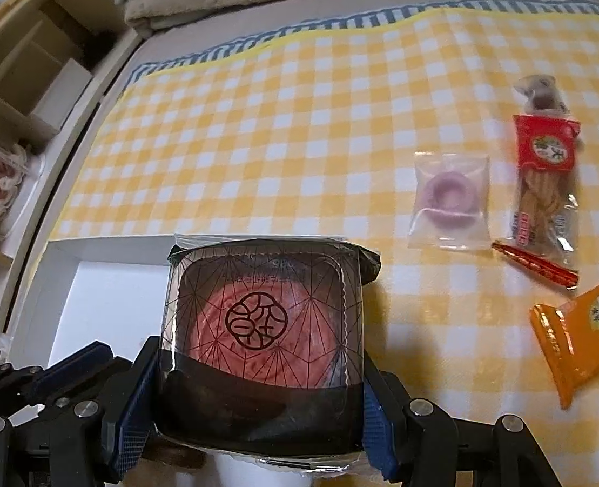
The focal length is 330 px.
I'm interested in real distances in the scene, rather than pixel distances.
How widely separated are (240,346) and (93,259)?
0.285 metres

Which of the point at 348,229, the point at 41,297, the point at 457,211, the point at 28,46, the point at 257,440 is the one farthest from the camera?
the point at 28,46

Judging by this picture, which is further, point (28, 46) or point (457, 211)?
point (28, 46)

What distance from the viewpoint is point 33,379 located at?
4.09 inches

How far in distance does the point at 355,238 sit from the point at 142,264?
0.617 ft

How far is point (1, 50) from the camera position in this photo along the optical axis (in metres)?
0.392

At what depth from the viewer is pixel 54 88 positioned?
47.6 cm

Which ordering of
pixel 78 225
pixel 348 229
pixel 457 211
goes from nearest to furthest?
pixel 457 211, pixel 348 229, pixel 78 225

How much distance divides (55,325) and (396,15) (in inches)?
20.61

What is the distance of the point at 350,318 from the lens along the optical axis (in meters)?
0.099

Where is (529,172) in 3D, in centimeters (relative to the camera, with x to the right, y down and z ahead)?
(14.9, -4.6, 17.3)

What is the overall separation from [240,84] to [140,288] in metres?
0.250

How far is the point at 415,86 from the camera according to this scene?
0.262 metres

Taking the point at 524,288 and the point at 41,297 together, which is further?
the point at 41,297

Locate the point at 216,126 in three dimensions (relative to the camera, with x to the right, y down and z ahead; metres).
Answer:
(-0.086, -0.125, 0.333)

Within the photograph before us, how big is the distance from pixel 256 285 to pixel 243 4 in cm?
58.4

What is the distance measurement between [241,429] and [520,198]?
20.1 centimetres

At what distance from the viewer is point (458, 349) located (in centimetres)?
17.1

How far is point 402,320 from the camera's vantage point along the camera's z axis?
193mm

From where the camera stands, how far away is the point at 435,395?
16.5 cm

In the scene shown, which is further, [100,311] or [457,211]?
[100,311]

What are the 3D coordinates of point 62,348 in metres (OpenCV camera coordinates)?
(-0.245, 0.110, 0.272)

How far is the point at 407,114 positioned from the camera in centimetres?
25.5
